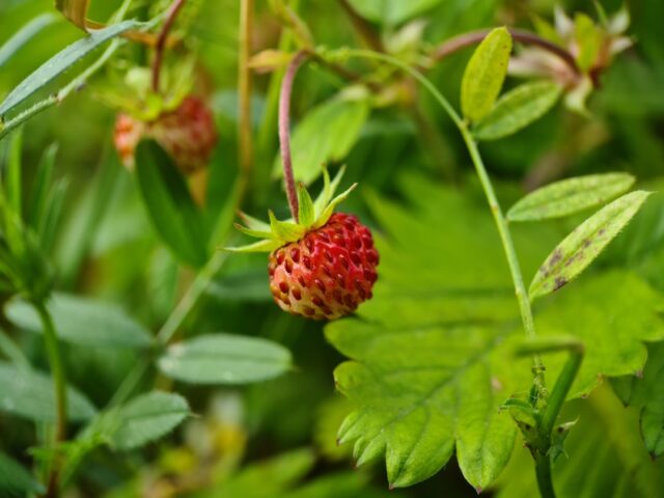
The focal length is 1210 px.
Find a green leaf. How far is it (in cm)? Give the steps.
Location: (83, 322)
Endpoints: (6, 307), (150, 336)
Apparent size = √((150 − 6)² + (336 − 307)²) = 147 px
Physical size ≈ 2.2 cm
Depth = focal length × physical size / apparent size = 1210 × 2.2 / 147 = 18.1 cm
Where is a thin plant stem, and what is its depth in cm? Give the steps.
Location: (502, 230)
Endpoints: (390, 56), (552, 495)
Apparent size = √((552 − 390)² + (495 − 56)²) = 468 px
Physical size ≈ 5.3 cm
Depth = focal length × physical size / apparent size = 1210 × 5.3 / 468 = 13.7 cm
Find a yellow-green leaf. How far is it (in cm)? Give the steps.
Location: (570, 196)
Endpoints: (507, 214), (633, 178)
Apparent size = √((633 − 507)² + (214 − 178)²) = 131 px
Physical size ≈ 1.6 cm
Depth = focal length × physical size / apparent size = 1210 × 1.6 / 131 = 14.8 cm
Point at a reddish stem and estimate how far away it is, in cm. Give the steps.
Location: (287, 131)
Endpoints: (296, 222), (298, 52)
Apparent size = √((298 − 296)² + (222 − 52)²) = 170 px
Physical size ≈ 2.0 cm
Depth = focal length × physical size / apparent size = 1210 × 2.0 / 170 = 14.2 cm
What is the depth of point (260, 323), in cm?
20.8
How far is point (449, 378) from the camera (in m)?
0.155
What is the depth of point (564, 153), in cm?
21.4
